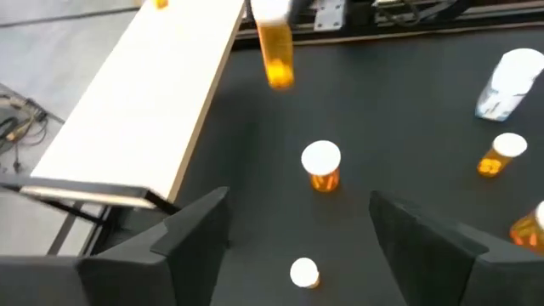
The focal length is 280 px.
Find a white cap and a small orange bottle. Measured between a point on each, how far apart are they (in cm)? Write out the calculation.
White cap: pixel (320, 158), depth: about 33.3 cm
Small orange bottle: pixel (525, 230), depth: about 28.3 cm
Gap in the image plane: about 21.9 cm
Depth gap = 33.3 - 28.3 = 5.0 cm
Distance = sqrt(gap in the image plane^2 + depth gap^2) = sqrt(21.9^2 + 5.0^2) = 22.5 cm
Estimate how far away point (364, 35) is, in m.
0.509
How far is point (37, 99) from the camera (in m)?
2.264
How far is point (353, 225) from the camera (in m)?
0.351
